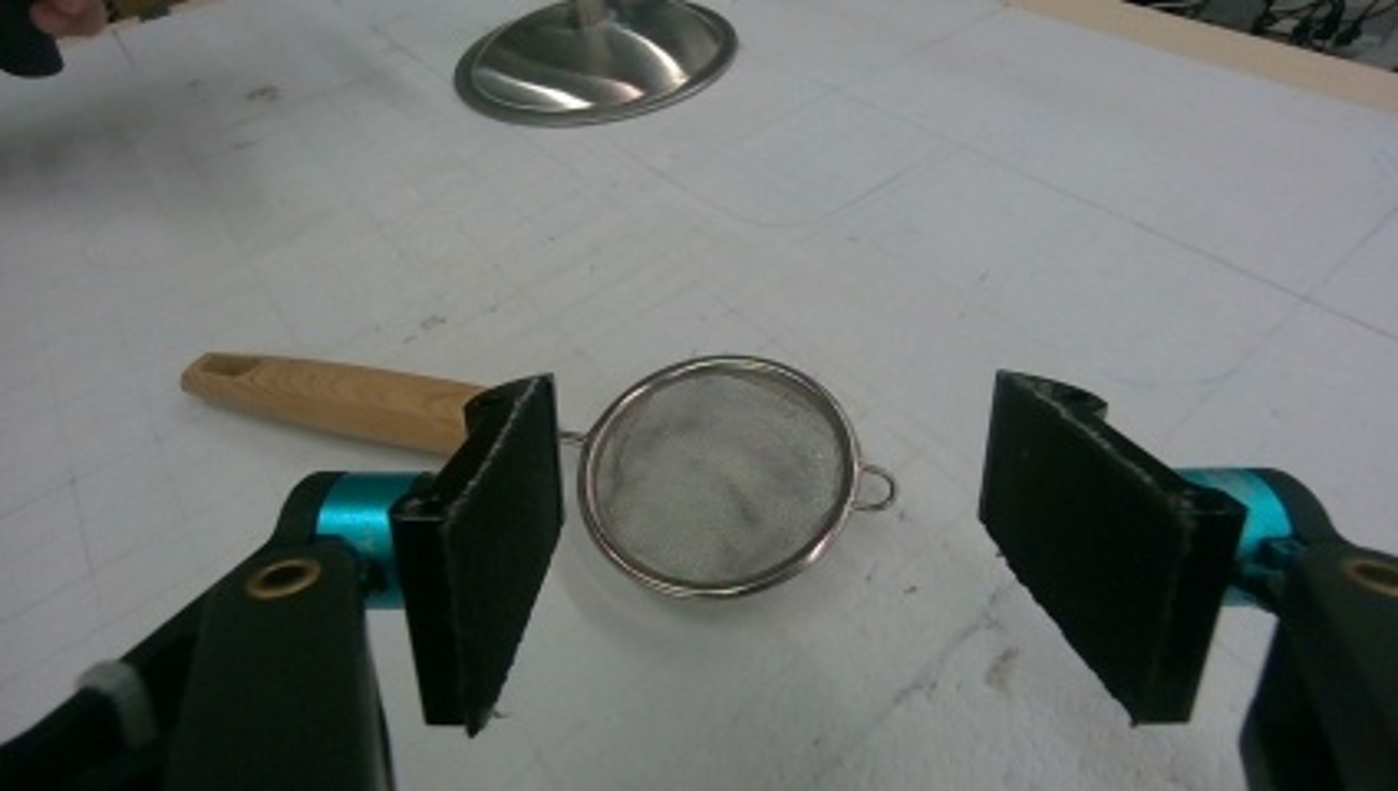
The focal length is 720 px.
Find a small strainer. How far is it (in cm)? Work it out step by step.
Pixel: (720, 469)
Edges: (610, 559), (828, 395)
Size in pixels = √((828 - 610)² + (559 - 395)²) = 273 px
True size ≈ 6.9 cm
Distance = focal length · true size / size in pixels = 720 · 6.9 / 273 = 18.2 cm
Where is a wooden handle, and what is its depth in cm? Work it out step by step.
Pixel: (377, 403)
Edges: (323, 430), (334, 362)
Size in pixels = √((334 - 323)² + (430 - 362)²) = 69 px
True size ≈ 2.0 cm
Distance = focal length · true size / size in pixels = 720 · 2.0 / 69 = 20.9 cm
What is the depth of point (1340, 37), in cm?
155.9
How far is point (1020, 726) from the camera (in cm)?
14.4
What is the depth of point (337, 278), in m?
0.266
